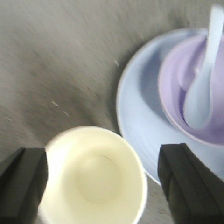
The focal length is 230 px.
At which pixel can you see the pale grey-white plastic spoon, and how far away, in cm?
[202,84], 32.0 cm

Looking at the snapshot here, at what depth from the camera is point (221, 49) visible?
308mm

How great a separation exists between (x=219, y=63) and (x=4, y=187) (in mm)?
323

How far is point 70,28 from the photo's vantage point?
359 millimetres

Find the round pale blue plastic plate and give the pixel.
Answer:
[135, 107]

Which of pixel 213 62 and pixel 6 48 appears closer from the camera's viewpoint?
pixel 213 62

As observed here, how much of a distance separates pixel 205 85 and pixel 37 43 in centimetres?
25.5

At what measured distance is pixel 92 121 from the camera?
32.0cm

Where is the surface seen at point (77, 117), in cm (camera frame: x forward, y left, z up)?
(32.2, 4.9, -0.8)

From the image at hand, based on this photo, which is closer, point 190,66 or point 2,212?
point 2,212

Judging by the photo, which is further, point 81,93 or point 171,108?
point 81,93

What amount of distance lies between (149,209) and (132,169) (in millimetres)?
119

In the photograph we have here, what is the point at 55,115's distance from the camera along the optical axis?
0.32 meters

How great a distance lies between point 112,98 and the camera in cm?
32.8

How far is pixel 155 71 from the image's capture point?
324 mm

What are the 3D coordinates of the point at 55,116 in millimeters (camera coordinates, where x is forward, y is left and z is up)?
(324, 79, -6)

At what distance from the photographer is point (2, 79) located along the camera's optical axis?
338 millimetres

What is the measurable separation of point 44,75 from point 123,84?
121 millimetres

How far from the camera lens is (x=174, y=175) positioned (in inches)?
3.49
